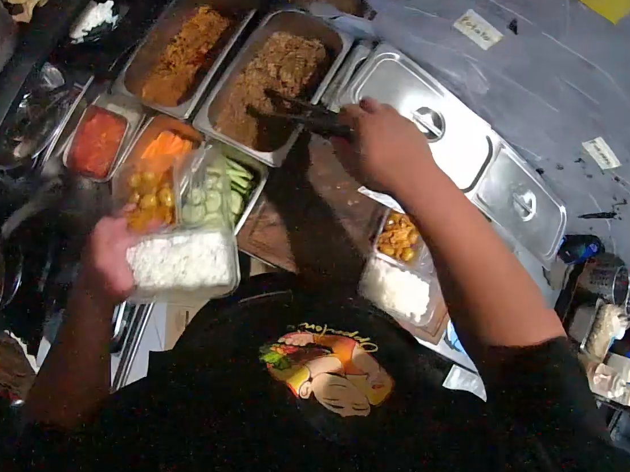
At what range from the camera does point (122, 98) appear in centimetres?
60.7

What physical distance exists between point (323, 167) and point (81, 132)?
493 millimetres

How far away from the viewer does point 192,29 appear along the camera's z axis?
621 mm

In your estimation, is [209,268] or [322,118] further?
[322,118]

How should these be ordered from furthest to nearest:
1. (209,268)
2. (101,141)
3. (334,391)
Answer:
(101,141)
(209,268)
(334,391)

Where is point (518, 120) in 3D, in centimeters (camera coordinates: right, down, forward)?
(40.6, -23.6, 58.3)

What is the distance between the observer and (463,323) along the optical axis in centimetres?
36.5

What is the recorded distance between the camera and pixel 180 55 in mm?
622

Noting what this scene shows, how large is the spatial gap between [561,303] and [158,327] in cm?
144.9

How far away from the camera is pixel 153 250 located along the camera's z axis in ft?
1.553

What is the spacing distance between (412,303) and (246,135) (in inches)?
18.36

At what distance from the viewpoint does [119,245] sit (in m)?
0.455

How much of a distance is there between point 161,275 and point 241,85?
38.7 cm

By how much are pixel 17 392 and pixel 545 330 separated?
0.936m

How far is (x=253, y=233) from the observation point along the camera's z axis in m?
0.659

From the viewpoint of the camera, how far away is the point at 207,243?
488 mm

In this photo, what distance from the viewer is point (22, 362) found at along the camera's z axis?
491 millimetres

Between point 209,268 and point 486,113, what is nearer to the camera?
point 209,268

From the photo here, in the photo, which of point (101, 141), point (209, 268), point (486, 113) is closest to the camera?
point (209, 268)

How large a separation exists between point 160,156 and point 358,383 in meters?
0.650

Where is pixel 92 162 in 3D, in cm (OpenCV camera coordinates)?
(-41.9, -15.2, 56.3)

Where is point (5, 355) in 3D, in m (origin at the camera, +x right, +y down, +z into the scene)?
(-0.641, 0.237, 0.482)
